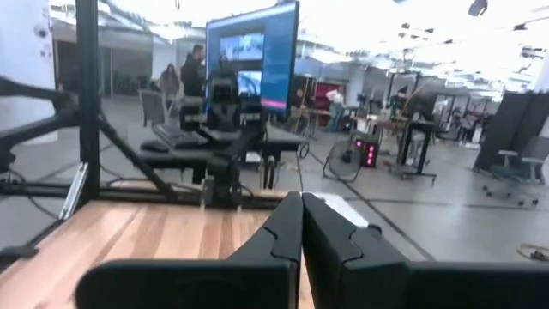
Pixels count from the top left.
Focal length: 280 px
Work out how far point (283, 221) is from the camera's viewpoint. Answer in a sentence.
Point (283, 221) lies at roughly 7.9 centimeters from the camera.

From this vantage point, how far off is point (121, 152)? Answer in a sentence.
In camera coordinates, point (121, 152) has a depth of 75.8 centimeters.

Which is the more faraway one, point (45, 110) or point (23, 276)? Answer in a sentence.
From the camera's viewpoint, the farther of point (45, 110) and point (23, 276) is point (45, 110).

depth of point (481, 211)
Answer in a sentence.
Point (481, 211) lies at roughly 358.0 centimeters from the camera.

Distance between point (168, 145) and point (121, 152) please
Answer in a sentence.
The real-world distance between point (168, 145) and point (121, 152) is approximately 37.1 centimeters.

